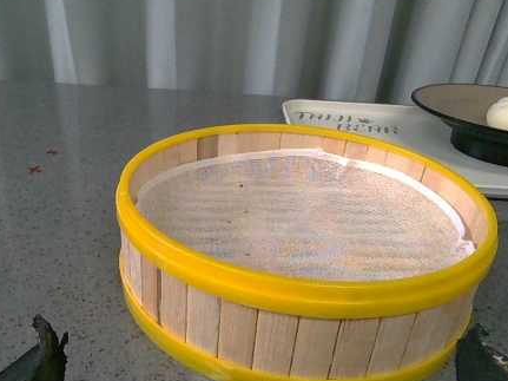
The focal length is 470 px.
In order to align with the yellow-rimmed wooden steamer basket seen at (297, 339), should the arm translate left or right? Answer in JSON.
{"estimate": "right"}
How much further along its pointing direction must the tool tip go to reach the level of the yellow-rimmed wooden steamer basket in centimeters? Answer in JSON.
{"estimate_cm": 8.2}
